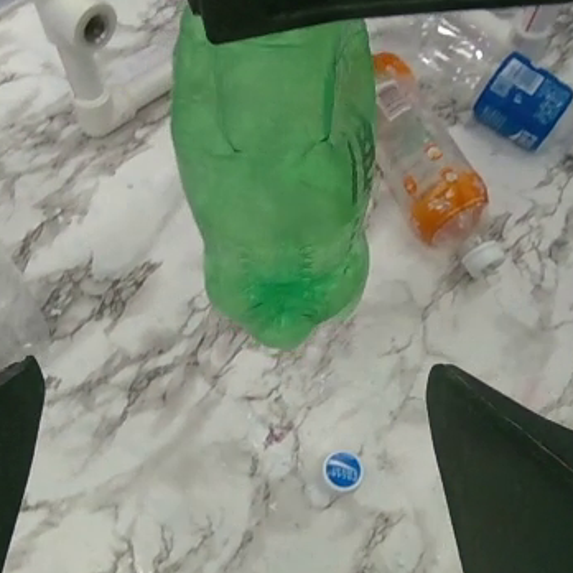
Does reaching the green bottle near x=270, y=111 with the camera take a longer move than reaching the white cap near x=483, y=259? Answer: no
Suppose one were moved onto the camera's line of sight to the other, both keeping their distances. Which of the green bottle near x=270, y=111 or the white cap near x=483, y=259 would do the blocking? Answer: the green bottle
Poking the white cap near x=483, y=259 so it drifts toward the green bottle near x=270, y=111: right or left side, as the camera sees it? Answer: right
As the camera sees it, on which side, right or left, is the white cap near x=483, y=259 free to be touched without a sideways swipe also catching the green bottle near x=270, y=111? Answer: right
